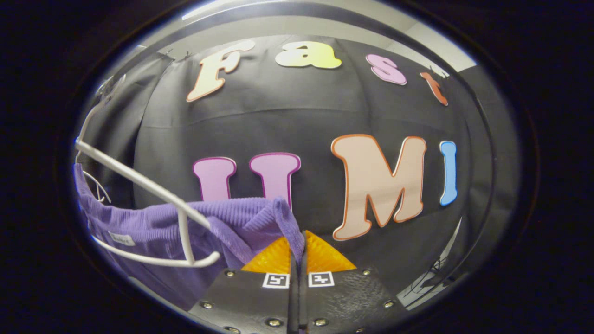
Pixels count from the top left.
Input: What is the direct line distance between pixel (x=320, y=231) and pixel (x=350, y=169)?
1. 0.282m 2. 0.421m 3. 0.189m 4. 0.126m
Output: 3. 0.189m
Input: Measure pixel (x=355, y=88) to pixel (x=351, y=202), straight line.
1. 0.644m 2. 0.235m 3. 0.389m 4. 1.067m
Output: 3. 0.389m
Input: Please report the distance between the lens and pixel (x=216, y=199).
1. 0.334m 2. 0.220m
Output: 1. 0.334m
